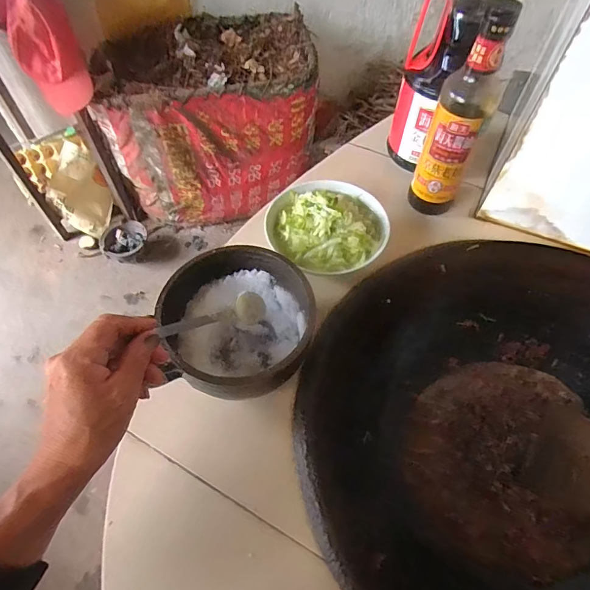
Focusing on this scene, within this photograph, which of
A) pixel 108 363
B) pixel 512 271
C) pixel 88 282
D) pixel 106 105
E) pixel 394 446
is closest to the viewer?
pixel 108 363

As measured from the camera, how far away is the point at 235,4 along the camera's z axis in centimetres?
136.2

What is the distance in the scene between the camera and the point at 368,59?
1616mm

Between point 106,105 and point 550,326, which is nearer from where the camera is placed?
point 550,326

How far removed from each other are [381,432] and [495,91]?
41.5 cm

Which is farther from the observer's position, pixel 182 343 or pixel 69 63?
pixel 69 63

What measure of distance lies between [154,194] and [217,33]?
54.3cm

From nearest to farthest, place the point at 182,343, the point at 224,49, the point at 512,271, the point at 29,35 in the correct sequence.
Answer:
the point at 182,343 → the point at 512,271 → the point at 29,35 → the point at 224,49

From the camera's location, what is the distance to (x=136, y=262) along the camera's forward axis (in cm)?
151.0

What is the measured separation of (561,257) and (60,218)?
1.531 metres

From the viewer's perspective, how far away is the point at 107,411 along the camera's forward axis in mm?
283

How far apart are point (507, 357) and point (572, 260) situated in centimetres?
14.9

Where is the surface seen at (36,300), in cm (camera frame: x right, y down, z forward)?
(-90.1, 2.0, 142.0)

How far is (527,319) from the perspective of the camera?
0.597 meters

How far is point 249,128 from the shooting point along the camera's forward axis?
4.264 ft

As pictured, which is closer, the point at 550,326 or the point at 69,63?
the point at 550,326

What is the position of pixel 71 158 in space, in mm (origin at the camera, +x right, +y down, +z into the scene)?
(-755, -461, 1404)

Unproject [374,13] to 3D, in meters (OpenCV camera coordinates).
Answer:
(0.270, -0.966, 1.512)

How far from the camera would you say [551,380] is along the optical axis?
58.2cm

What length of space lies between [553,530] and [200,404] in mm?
424

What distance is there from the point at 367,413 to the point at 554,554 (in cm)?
24.7

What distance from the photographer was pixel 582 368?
1.893 feet

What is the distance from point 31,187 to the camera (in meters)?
1.423
